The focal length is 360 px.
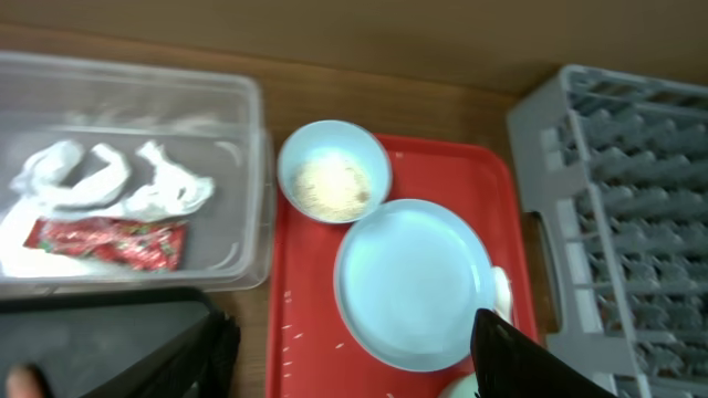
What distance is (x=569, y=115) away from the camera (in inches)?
16.39

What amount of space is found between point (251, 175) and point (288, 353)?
7.17 inches

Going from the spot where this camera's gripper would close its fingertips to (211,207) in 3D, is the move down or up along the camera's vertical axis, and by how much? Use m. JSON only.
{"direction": "up", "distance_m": 0.026}

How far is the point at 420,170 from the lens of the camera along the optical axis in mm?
462

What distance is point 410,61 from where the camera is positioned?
482 millimetres

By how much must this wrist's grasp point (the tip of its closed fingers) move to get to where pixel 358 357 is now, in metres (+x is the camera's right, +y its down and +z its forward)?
(0.006, 0.130, 0.276)

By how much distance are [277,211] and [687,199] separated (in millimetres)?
500

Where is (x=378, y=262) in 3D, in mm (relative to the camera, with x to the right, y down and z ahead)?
(28, 70, 406)

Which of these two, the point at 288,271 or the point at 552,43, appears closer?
the point at 288,271

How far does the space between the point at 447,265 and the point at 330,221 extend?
152mm

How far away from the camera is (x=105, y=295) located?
32.3cm

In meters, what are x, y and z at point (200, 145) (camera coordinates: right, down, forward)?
(-0.174, -0.062, 0.405)

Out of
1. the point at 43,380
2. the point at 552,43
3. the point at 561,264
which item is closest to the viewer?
the point at 43,380

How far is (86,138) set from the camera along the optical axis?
14.90 inches

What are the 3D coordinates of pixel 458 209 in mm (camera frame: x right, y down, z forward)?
(132, 12, 455)

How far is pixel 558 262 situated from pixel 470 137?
0.641 ft

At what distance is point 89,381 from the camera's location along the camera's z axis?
31.6 centimetres

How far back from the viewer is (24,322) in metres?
0.319

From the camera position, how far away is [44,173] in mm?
339

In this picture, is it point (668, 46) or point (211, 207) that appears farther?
point (668, 46)

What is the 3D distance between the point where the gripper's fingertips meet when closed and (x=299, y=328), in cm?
29.5

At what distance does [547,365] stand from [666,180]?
55.5 centimetres

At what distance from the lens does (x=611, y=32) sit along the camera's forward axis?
1.436 ft

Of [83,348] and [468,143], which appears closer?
[83,348]

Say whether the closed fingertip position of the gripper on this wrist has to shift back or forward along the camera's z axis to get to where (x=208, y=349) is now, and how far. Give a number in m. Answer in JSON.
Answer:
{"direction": "back", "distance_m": 0.017}

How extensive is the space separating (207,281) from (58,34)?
0.348m

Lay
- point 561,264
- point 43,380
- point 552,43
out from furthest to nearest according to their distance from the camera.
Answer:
point 552,43
point 561,264
point 43,380
